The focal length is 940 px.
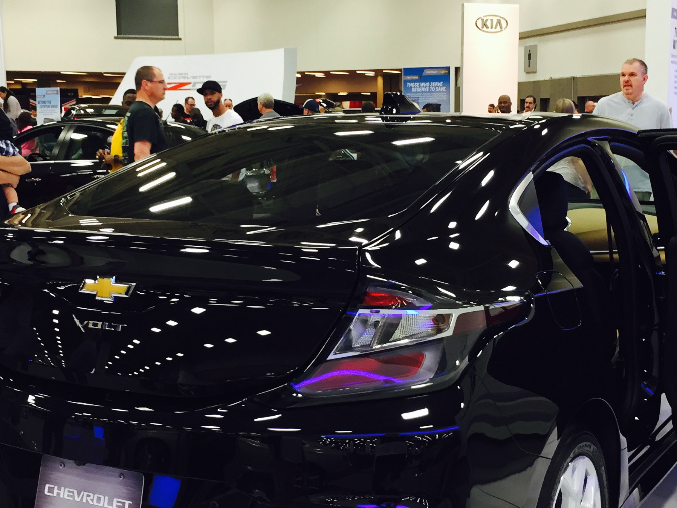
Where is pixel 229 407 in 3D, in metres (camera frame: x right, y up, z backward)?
(-0.20, -0.28, -1.72)

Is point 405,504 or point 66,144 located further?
point 66,144

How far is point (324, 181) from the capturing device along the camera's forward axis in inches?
90.0

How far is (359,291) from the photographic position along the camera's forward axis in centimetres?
173

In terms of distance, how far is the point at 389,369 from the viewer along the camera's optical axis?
1693mm

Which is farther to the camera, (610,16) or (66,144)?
(610,16)

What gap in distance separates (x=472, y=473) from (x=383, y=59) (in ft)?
83.6

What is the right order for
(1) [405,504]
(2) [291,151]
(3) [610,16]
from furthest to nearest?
(3) [610,16], (2) [291,151], (1) [405,504]

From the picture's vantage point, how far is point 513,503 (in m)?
1.81

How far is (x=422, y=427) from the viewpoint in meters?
1.67

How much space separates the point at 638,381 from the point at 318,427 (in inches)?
45.0

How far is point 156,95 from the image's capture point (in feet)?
19.2

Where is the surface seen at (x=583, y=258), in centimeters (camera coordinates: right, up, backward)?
(60, -1, -228)

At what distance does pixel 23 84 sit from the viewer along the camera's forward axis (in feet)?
92.3

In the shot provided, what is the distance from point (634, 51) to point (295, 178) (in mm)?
18220

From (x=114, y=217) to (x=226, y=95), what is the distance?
14.9m

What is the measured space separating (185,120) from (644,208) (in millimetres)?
9897

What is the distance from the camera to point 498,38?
49.4 ft

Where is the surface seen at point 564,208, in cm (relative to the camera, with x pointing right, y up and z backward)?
(54, 11, -224)

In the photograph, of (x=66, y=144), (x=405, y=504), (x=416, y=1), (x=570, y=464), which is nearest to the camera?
(x=405, y=504)

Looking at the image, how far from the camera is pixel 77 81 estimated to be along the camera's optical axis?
29095 millimetres

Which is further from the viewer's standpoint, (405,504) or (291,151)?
(291,151)

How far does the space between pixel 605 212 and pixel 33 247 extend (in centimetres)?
148
